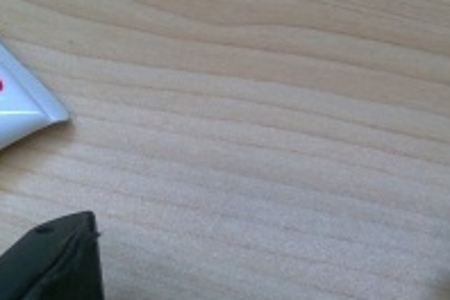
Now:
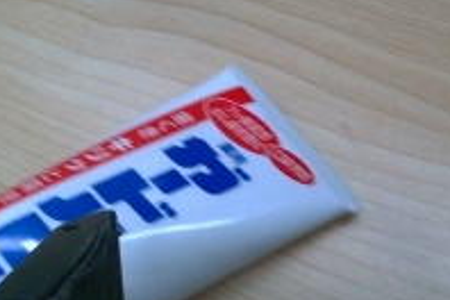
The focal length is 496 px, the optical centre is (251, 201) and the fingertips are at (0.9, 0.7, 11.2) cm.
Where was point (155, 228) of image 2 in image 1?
out of view
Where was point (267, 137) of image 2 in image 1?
out of view
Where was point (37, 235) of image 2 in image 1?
out of view
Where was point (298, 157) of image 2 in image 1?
out of view
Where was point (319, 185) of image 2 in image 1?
[8, 93]
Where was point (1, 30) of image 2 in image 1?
out of view
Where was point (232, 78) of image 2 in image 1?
out of view
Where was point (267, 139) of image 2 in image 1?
out of view
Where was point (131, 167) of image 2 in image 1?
out of view
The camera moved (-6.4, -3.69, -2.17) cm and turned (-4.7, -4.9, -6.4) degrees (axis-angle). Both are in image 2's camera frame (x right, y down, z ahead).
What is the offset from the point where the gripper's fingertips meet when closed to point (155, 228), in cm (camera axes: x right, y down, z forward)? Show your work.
Match in image 1: out of view, so can't triangulate
Depth ≈ 12.6 cm
Right of the camera = (x − centre x) × depth ÷ focal length = (155 − 251) × 12.6 ÷ 496 = -2.4 cm
Down from the camera = (y − centre y) × depth ÷ focal length = (228 − 201) × 12.6 ÷ 496 = 0.7 cm
From the fingertips = (right, down, depth) − fingertips = (-2.4, 0.7, 12.6) − (0.9, 0.7, 11.2) = (-3.3, 0.0, 1.4) cm
If I closed now, would that point be between the fingertips? maybe
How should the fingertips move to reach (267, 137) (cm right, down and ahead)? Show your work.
Match in image 1: out of view, so can't triangulate
Depth ≈ 14.5 cm
Right of the camera = (x − centre x) × depth ÷ focal length = (267 − 251) × 14.5 ÷ 496 = 0.5 cm
Down from the camera = (y − centre y) × depth ÷ focal length = (137 − 201) × 14.5 ÷ 496 = -1.9 cm
From the fingertips = (right, down, depth) − fingertips = (0.5, -1.9, 14.5) − (0.9, 0.7, 11.2) = (-0.4, -2.6, 3.3) cm
If I closed now, would that point be between the fingertips? no
